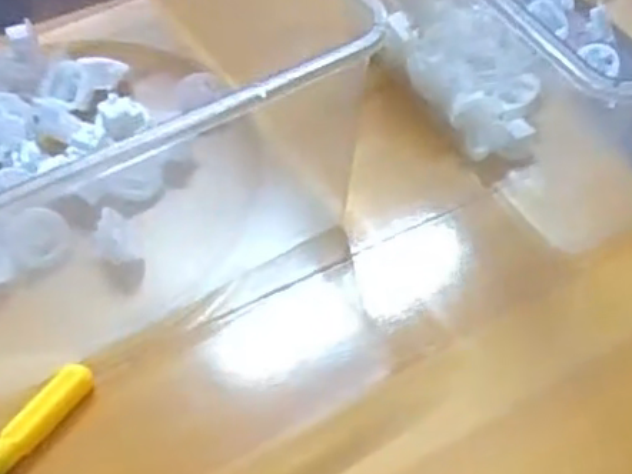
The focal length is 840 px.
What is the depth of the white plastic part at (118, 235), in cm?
45.6
